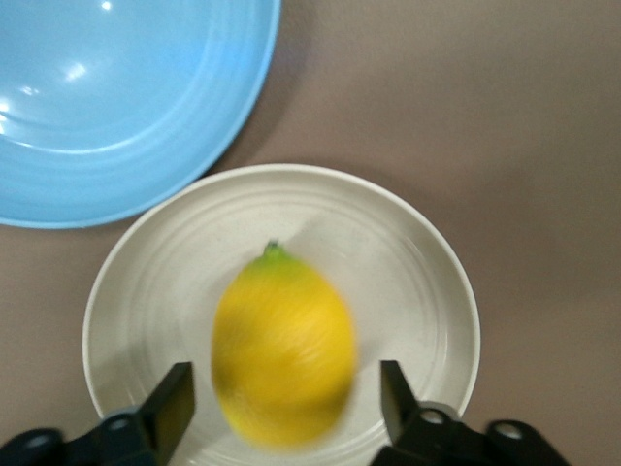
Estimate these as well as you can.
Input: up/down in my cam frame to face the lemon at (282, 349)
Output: up
